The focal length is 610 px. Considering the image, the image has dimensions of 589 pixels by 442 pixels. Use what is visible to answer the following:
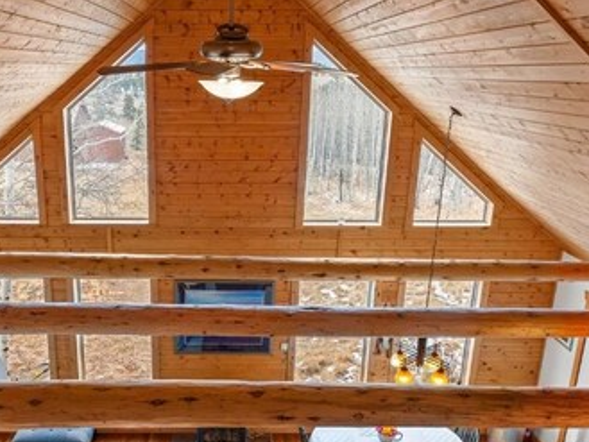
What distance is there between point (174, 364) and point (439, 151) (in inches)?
158

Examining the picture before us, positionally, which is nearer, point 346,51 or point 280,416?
point 280,416

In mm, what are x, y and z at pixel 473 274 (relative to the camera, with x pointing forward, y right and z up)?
(5716, 1577, -494)

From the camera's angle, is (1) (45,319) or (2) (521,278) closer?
(1) (45,319)

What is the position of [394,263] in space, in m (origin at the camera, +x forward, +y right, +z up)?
(5.60, 0.87, -0.39)

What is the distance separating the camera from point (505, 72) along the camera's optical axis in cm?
378

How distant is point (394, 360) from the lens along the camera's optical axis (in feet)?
16.5

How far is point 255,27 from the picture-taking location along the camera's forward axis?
6696 mm

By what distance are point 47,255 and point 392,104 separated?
4080 millimetres

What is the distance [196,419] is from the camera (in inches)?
122

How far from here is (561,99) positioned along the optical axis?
3.52 m

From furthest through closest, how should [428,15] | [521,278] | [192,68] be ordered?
1. [521,278]
2. [428,15]
3. [192,68]

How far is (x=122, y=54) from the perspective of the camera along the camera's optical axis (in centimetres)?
658

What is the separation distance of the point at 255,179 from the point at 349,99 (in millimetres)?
1384

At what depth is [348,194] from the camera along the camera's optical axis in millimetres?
7380

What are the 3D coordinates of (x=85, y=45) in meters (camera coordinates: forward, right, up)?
(5.58, -1.93, 1.61)

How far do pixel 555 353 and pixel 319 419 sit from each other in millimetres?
5365

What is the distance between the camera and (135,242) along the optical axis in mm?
7049

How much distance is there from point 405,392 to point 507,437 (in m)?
4.93

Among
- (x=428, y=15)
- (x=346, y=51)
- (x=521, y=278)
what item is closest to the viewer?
(x=428, y=15)

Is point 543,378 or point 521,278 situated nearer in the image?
point 521,278

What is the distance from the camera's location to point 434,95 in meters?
5.72

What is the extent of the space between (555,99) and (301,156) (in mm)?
3763
